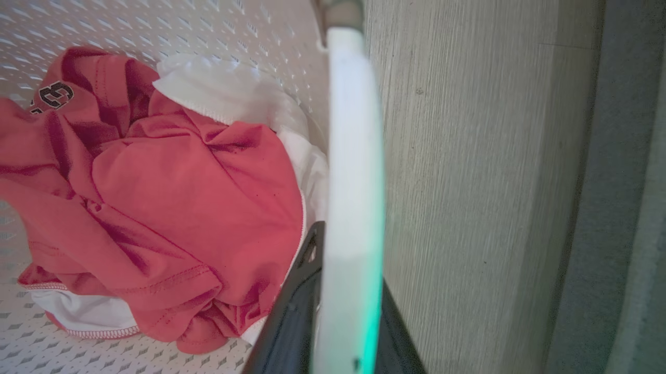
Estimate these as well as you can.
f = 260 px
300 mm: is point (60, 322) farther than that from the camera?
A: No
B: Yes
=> A
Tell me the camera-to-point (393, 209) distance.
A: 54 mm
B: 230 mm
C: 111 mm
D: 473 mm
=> B
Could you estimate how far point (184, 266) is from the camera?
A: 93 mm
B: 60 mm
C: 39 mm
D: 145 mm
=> D
